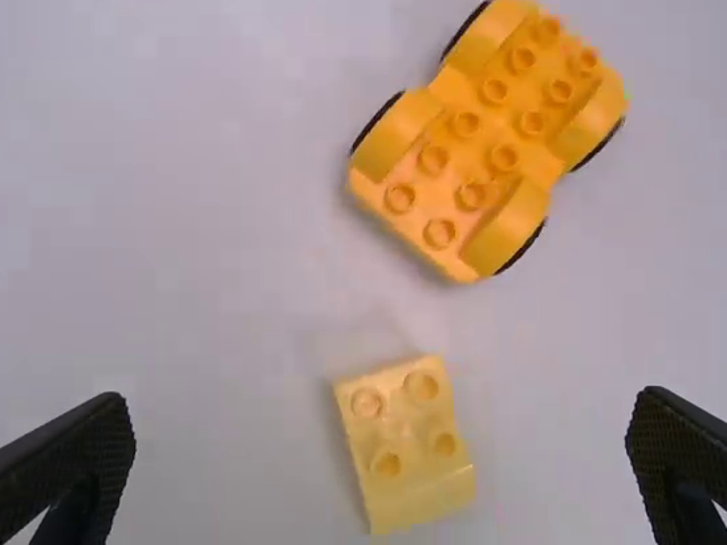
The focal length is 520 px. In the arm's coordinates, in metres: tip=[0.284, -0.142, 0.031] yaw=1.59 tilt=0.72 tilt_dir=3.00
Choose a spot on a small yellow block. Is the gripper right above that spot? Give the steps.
Small yellow block: pixel (405, 442)
Spot straight below the gripper: (356, 401)
Gap right in the image ≈ 0.014 m
Gap up in the image ≈ -0.011 m
Image right, in the arm's axes = (cos(yaw), sin(yaw)) = (cos(1.59), sin(1.59)) = (-0.019, 1.000)
Image up, in the arm's axes = (-sin(yaw), cos(yaw)) = (-1.000, -0.019)
Move = gap right · image right + gap up · image up = 0.014 · (-0.019, 1.000) + (-0.011) · (-1.000, -0.019) = (0.011, 0.014) m
Target = tip + move = (0.284, -0.142) + (0.011, 0.014) = (0.295, -0.128) m
Length of the move = √(0.011² + 0.014²) = 0.018 m
Lined up (within 0.02 m)? 0.018 < 0.02, so yes
